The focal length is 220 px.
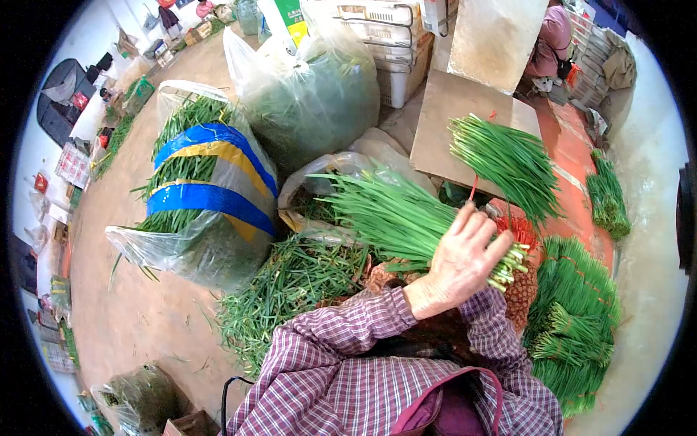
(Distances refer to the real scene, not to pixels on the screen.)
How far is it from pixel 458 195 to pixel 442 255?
379mm

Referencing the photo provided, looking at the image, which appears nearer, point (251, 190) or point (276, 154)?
point (251, 190)

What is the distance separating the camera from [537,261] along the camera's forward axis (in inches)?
28.70

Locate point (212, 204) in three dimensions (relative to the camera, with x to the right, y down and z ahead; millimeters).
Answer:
(-324, -34, 436)

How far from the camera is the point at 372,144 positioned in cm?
83.6

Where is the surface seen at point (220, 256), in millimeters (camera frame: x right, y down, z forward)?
(-349, 95, 501)

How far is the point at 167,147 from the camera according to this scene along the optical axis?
0.446 metres

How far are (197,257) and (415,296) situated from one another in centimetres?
49.6

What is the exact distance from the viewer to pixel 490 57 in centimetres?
49.4

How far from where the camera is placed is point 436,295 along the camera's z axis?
0.250m

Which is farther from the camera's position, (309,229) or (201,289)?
(201,289)

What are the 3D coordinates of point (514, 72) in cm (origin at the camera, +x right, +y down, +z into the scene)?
(54.8, -50.6, 49.0)

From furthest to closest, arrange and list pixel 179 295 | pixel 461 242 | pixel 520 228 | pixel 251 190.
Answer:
pixel 179 295 → pixel 520 228 → pixel 251 190 → pixel 461 242

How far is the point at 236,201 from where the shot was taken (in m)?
0.513

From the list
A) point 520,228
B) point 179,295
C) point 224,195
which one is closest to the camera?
point 224,195

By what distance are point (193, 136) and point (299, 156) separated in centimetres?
41.4

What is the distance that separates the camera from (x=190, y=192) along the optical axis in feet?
1.334

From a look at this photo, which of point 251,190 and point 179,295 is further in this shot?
point 179,295

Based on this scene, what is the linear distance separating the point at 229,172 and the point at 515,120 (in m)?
0.856

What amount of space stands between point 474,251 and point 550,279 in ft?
2.676

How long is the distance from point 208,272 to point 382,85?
1.071 m

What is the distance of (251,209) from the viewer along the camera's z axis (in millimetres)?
591

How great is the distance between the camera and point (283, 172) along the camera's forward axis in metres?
0.818
